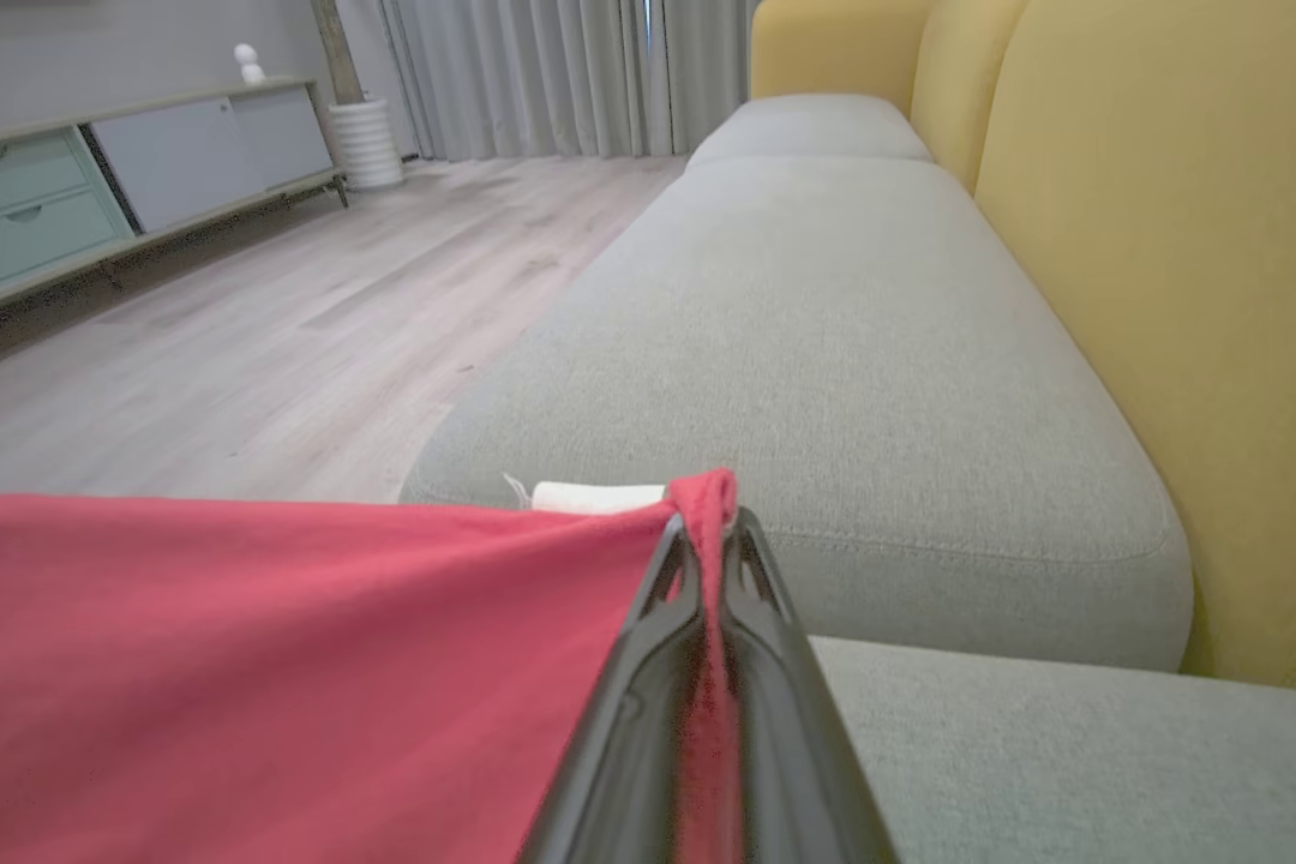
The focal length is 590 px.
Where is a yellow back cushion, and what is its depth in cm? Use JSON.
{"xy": [1224, 184], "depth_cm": 39.5}
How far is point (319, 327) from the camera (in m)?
1.501
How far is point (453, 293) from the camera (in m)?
1.648
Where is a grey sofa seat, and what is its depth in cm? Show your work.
Position in the image: (808, 337)
Edge pixels: (562, 298), (1164, 491)
Size in pixels = √((1164 − 562)² + (491 − 298)²) = 632 px
Real size ≈ 54.2 cm
Distance from the camera = focal length × real size ÷ size in pixels = 590 × 54.2 ÷ 632 = 50.6 cm
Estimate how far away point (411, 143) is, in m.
3.322
